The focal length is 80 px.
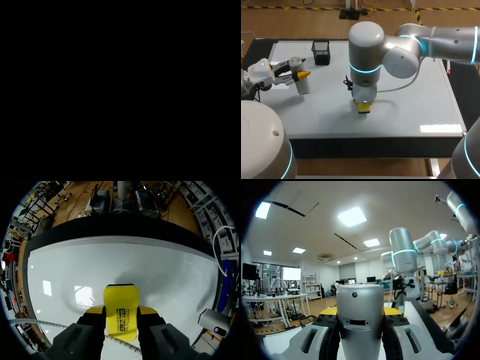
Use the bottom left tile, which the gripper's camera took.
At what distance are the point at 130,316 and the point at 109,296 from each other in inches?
1.49

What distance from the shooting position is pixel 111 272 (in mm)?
150

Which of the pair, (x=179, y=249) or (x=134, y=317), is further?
(x=179, y=249)

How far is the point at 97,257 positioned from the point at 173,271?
16.7 centimetres

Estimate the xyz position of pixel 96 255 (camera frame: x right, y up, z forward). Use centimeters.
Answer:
(-5.1, 3.4, 15.0)

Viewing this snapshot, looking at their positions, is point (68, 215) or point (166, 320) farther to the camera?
point (68, 215)

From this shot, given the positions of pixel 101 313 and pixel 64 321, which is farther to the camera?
pixel 64 321

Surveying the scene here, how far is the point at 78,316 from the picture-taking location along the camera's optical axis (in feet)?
0.50

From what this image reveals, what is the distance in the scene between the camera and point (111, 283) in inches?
5.93

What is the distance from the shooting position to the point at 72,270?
15.0cm

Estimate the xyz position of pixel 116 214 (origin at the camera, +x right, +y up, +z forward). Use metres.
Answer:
(-0.012, 0.140, 0.152)

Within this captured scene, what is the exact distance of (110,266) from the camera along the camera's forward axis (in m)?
0.15

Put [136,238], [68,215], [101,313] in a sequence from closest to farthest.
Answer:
[101,313], [136,238], [68,215]

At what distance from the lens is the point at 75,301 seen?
0.15 metres

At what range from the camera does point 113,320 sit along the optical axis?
90 millimetres

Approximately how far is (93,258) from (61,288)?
0.11 metres

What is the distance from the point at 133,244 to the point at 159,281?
0.299 feet

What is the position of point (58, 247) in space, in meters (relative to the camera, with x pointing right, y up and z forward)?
(-0.164, 0.066, 0.150)

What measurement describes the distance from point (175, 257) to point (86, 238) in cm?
20.7

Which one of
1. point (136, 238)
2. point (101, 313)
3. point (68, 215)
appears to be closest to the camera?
point (101, 313)

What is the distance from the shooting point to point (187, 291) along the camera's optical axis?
0.499 feet

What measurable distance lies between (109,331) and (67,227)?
0.843 feet

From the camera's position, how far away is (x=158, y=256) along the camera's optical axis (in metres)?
0.15
